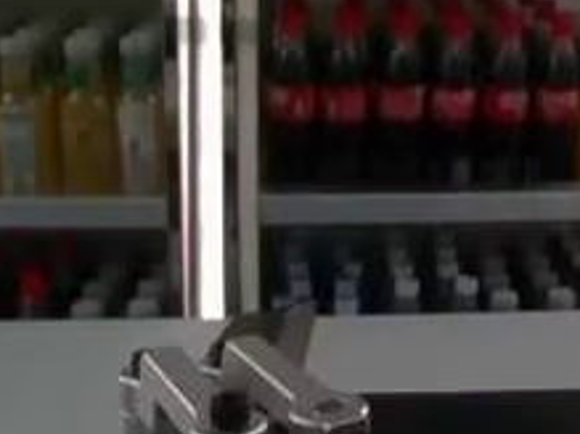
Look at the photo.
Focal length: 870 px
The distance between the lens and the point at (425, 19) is 115.0 cm.
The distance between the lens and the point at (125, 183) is 117.1 cm.
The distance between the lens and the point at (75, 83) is 115.1 cm.
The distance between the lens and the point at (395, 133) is 114.2 cm.
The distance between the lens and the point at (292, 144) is 114.9 cm.
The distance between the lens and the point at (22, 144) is 116.2 cm.
